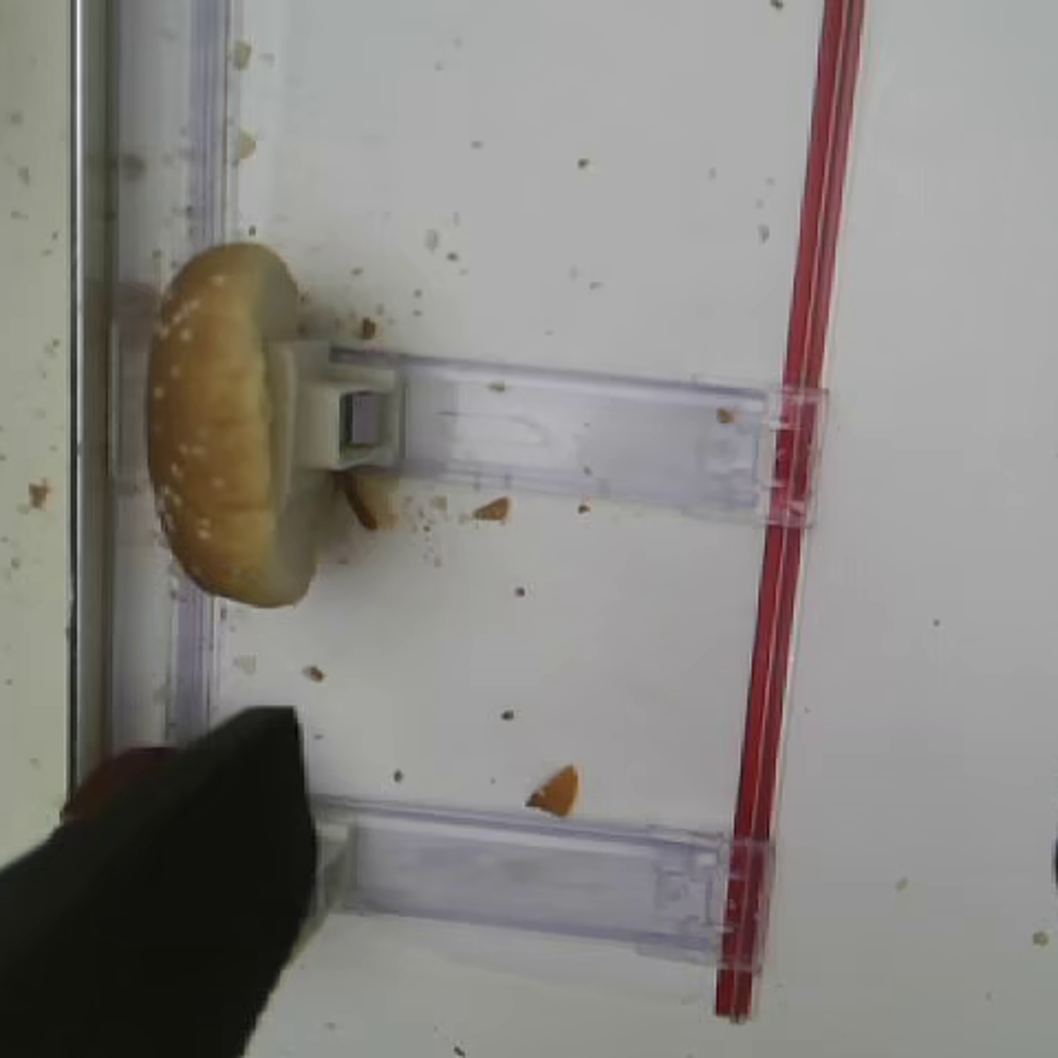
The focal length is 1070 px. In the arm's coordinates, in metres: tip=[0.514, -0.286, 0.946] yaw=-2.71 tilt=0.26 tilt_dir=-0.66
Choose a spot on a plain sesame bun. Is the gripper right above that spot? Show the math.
Plain sesame bun: at (225, 422)
Spot straight below the gripper: (760, 519)
Gap right in the image ≈ -0.105 m
Gap up in the image ≈ 0.032 m
Image right, in the arm's axes = (cos(yaw), sin(yaw)) = (cos(-2.71), sin(-2.71)) = (-0.908, -0.418)
Image up, in the arm's axes = (-sin(yaw), cos(yaw)) = (0.418, -0.908)
Move = gap right × image right + gap up × image up = -0.105 × (-0.908, -0.418) + 0.032 × (0.418, -0.908) = (0.109, 0.015) m
Target = tip + move = (0.514, -0.286) + (0.109, 0.015) = (0.623, -0.271) m
Distance to move = √(0.109² + 0.015²) = 0.110 m
Lined up (within 0.02 m)? 0.110 ≥ 0.02, so no
